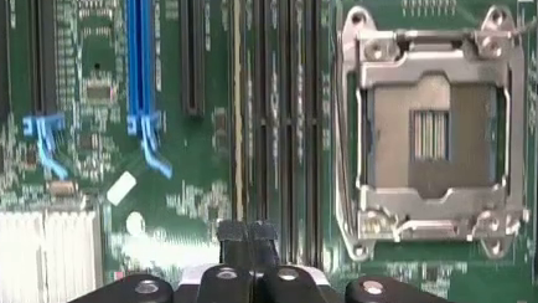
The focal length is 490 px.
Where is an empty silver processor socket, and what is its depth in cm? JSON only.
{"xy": [432, 131], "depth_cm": 19.6}
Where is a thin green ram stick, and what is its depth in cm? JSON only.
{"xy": [236, 72], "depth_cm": 19.9}
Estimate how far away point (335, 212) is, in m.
0.201
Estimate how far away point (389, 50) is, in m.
0.195
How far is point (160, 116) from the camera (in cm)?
20.2
